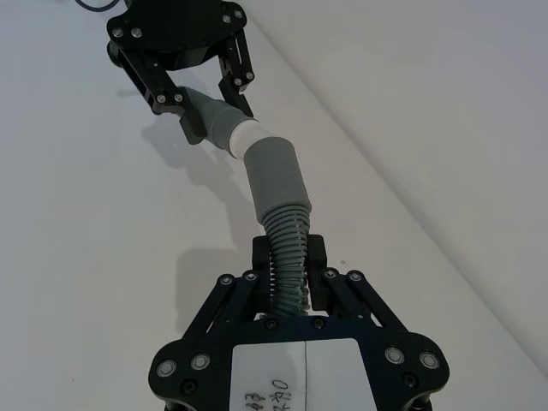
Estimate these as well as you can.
Operator: The point at 32,29 — depth? Answer in mm.
Robot: 378 millimeters.
Operator: Camera distance of the point at 193,365? Answer in mm.
Robot: 102 millimeters.
Operator: Is the camera closer to the point at 350,335 than to the point at 182,148?
Robot: Yes.
Operator: How far is the point at 103,86 from where the picture was taken? Answer in mm.
Robot: 360 millimeters.
Operator: Which is closer: the point at 276,151, the point at 19,259?
Robot: The point at 276,151.
Operator: What distance separates the point at 193,365 from the point at 103,86? Answer in mm.
Robot: 352 millimeters.
